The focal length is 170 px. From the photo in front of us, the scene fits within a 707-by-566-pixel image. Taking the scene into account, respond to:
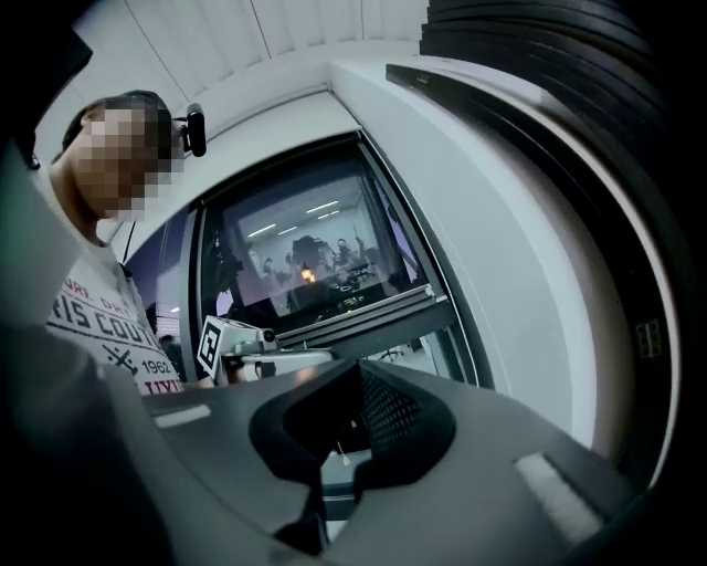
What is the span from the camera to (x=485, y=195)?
0.234 metres

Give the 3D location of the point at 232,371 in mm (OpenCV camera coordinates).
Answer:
(-151, 112, 159)

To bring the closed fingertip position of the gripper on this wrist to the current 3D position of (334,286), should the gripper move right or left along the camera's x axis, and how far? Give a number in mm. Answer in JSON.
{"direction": "left", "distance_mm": 63}

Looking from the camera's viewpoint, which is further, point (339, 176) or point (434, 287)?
point (339, 176)

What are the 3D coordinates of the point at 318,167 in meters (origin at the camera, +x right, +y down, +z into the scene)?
(-0.166, -0.484, 0.631)

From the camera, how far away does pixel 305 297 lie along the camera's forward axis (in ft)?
1.630

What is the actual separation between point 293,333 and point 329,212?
0.421 metres

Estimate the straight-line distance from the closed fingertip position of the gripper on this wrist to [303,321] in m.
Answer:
0.400

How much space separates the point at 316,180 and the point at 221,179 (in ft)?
1.522

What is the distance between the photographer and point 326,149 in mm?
632

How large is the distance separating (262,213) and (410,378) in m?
0.730

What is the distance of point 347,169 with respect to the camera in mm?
616

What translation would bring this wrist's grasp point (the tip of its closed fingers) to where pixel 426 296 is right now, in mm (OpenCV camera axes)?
(201, -5, 336)

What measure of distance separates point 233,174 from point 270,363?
2.789ft

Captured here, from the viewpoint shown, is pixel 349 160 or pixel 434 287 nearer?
pixel 434 287

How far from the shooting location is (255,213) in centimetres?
59.5

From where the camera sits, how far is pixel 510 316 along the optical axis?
0.822 ft

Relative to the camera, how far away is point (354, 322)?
443mm

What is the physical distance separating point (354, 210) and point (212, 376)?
575mm

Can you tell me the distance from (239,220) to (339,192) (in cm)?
43.7

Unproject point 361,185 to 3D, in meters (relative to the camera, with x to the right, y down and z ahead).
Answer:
(0.018, -0.363, 0.590)

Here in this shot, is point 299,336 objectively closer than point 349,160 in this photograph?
Yes

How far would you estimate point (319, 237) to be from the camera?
0.547 m

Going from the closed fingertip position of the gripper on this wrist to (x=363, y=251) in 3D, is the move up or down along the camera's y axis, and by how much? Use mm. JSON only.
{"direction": "up", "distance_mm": 142}

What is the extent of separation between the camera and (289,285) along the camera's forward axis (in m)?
0.510
